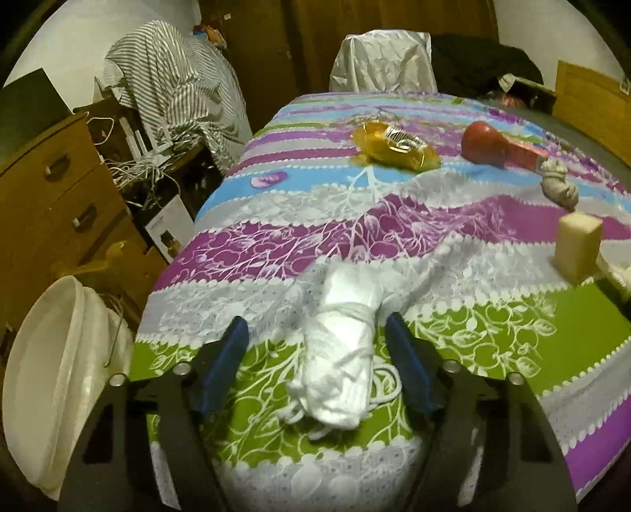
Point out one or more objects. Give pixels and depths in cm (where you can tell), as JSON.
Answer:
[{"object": "yellow wrapper", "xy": [394, 148], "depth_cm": 23.9}, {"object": "wooden dresser", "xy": [59, 189]}, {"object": "white bin", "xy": [51, 378]}, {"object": "grey wad", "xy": [558, 183]}, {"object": "patterned tablecloth", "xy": [493, 327], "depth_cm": 9.8}, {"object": "yellow sponge", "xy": [578, 246]}]

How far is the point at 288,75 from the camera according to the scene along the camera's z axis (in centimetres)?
186.0

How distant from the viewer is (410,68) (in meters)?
1.09

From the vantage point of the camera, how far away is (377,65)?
1.10 m

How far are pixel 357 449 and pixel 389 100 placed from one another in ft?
3.01

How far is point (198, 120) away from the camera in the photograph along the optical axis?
37.70 inches

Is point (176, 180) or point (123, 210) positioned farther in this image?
point (176, 180)

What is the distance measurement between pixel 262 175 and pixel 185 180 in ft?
2.67

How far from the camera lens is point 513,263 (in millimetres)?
124

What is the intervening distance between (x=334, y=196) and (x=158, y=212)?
83.0 centimetres

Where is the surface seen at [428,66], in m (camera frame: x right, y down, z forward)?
(0.715, -1.268, 1.066)

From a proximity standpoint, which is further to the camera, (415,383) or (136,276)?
(136,276)

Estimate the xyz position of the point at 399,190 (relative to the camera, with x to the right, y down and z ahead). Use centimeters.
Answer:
(6.8, -5.9, 18.9)

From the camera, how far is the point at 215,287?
144 mm

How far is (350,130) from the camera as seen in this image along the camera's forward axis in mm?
399

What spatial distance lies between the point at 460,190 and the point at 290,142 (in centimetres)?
27.7

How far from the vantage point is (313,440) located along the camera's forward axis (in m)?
0.07

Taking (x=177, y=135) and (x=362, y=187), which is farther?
(x=177, y=135)
